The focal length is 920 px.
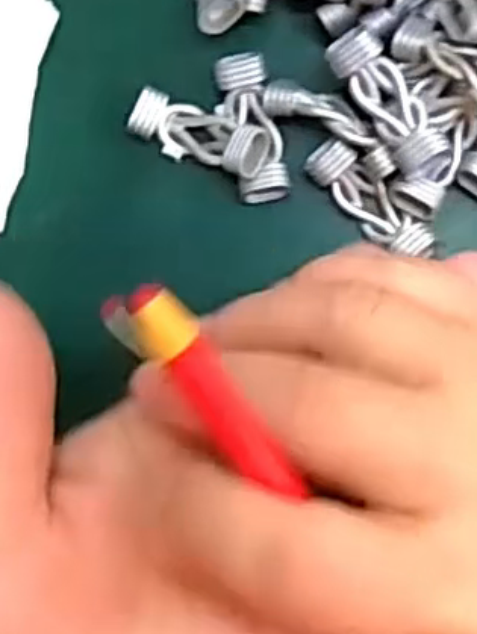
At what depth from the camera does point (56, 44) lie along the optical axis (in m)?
0.29

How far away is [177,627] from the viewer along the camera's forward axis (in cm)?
22.2

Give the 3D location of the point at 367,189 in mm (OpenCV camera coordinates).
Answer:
(39, -38, 275)

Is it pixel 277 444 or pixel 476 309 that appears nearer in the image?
pixel 277 444

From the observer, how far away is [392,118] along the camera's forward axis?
10.24 inches

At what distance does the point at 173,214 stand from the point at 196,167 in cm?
1.6

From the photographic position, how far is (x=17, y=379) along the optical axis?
0.21 metres

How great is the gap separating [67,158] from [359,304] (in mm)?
136

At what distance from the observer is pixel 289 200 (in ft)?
0.92

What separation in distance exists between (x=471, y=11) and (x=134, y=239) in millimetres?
124

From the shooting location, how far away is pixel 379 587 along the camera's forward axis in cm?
17.3

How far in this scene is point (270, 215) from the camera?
0.928ft

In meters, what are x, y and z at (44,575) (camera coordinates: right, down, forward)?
(-0.041, 0.054, 0.210)

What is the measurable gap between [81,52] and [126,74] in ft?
0.06

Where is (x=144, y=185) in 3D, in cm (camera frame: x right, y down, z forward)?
(-2.9, -4.1, 28.7)

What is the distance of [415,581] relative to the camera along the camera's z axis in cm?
17.4

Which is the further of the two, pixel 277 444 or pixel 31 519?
pixel 31 519

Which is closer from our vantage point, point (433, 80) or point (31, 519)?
point (31, 519)

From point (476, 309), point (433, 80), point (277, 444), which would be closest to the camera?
point (277, 444)

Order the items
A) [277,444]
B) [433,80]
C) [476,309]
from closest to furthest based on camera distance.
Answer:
[277,444] < [476,309] < [433,80]

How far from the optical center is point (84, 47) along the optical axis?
0.948 ft

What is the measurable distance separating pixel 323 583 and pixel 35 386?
7.8 centimetres

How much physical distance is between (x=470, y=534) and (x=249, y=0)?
0.549ft
